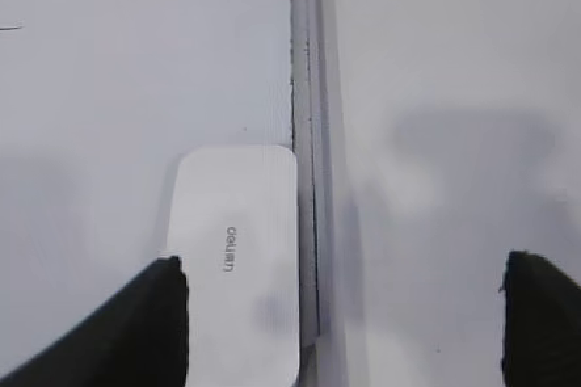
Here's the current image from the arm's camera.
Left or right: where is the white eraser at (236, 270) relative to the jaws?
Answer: Left.
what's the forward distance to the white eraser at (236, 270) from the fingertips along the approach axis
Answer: About 14.1 centimetres.
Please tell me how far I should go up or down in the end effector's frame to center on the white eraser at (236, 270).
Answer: 8.9 centimetres down.
